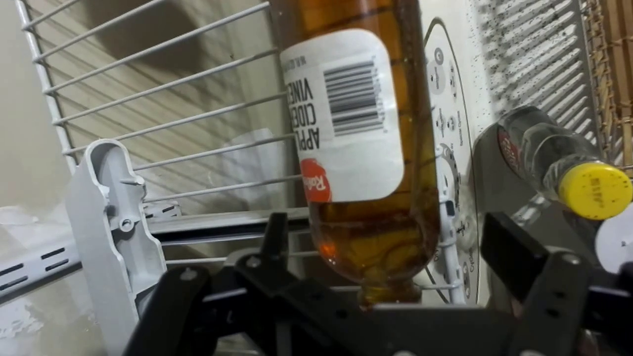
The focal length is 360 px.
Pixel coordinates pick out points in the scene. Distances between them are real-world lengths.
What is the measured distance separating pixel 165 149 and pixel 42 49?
0.489ft

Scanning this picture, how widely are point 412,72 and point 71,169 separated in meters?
0.306

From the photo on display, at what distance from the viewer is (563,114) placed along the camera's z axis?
423 millimetres

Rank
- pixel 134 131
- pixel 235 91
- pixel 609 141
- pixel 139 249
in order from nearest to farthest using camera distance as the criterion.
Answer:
pixel 139 249, pixel 609 141, pixel 134 131, pixel 235 91

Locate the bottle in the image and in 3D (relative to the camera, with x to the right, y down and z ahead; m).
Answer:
(345,114), at (0.010, -0.025, 0.139)

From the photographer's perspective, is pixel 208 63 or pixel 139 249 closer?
pixel 139 249

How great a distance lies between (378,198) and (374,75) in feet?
0.154

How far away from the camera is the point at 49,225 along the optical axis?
1.010ft

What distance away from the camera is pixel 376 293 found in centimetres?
17.1

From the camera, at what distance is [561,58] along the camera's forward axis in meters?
0.412

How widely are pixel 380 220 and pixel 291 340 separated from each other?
0.068 meters

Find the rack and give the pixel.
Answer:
(167,89)

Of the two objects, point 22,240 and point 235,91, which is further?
point 235,91

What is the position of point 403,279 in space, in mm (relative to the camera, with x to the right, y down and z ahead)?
(39, 46, 166)

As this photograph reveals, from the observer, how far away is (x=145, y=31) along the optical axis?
0.420m

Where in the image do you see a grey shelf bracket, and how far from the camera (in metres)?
(116,207), 0.265 metres

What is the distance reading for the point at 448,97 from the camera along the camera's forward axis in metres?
0.403

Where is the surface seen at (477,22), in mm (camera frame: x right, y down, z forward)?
(189, -188, 432)

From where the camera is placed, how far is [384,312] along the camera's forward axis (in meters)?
0.093

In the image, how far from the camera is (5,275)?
26.4 centimetres
